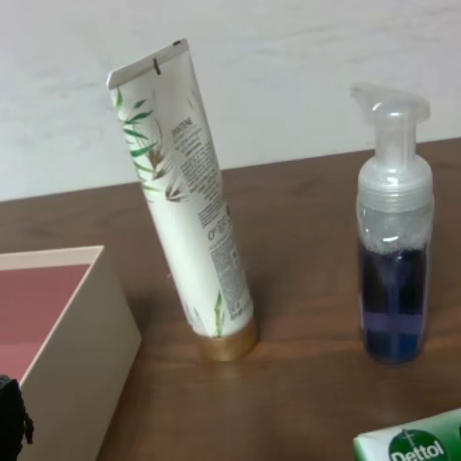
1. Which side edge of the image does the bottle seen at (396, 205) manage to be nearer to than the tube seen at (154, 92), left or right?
right
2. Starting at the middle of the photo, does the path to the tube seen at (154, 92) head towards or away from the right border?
away from
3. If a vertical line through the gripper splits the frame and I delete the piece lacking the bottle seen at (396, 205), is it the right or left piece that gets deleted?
left
